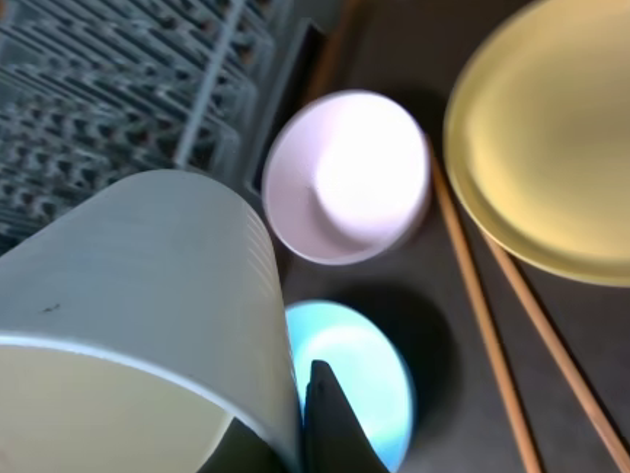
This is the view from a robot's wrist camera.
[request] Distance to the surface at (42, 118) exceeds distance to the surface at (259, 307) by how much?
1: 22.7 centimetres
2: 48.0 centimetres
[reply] 2
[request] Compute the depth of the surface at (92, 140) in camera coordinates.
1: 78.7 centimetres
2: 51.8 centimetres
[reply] 2
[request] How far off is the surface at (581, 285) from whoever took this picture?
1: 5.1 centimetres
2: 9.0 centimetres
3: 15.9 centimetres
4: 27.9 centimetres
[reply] 4
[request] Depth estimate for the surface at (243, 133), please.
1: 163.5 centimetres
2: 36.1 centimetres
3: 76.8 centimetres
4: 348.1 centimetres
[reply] 2
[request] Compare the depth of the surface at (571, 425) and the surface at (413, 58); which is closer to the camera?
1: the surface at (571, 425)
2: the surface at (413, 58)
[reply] 1
